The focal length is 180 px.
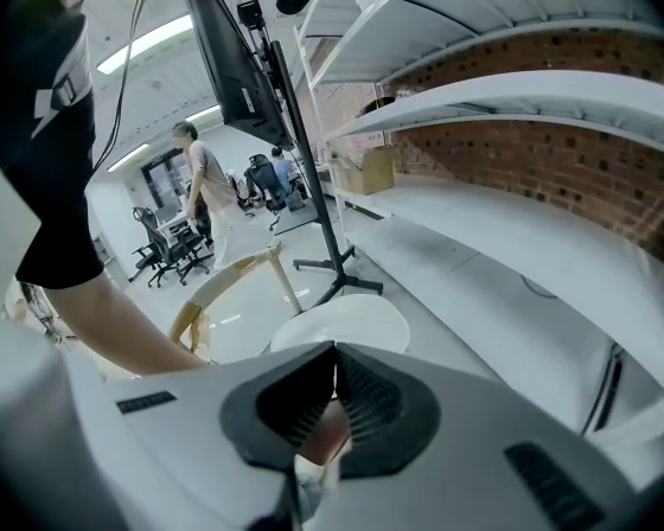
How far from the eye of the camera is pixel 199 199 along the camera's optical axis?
230.9cm

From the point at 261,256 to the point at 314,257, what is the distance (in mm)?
1229

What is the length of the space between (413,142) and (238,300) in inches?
77.02

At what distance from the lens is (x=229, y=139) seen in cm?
351.8

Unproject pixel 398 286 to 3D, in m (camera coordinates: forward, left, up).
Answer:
(1.143, -0.443, -0.141)

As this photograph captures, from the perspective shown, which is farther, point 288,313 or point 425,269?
point 288,313

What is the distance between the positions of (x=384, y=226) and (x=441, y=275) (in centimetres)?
77.2

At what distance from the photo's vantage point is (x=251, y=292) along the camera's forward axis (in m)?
1.538

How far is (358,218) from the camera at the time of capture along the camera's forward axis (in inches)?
85.11

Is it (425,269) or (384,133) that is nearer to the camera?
(425,269)

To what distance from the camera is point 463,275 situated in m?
0.858

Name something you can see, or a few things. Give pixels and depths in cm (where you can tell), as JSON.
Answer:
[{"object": "monitor stand", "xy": [302, 135], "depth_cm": 71.4}, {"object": "cushion", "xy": [340, 322]}, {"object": "distant person", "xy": [211, 186]}]

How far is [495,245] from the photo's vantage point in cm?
39.5

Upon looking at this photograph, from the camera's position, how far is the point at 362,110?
3.384 ft

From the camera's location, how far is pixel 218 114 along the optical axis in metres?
3.026

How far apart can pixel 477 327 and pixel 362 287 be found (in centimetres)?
69.2

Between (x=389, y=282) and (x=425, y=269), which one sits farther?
(x=389, y=282)

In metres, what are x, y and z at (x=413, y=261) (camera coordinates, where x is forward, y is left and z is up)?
(1.078, -0.516, 0.024)
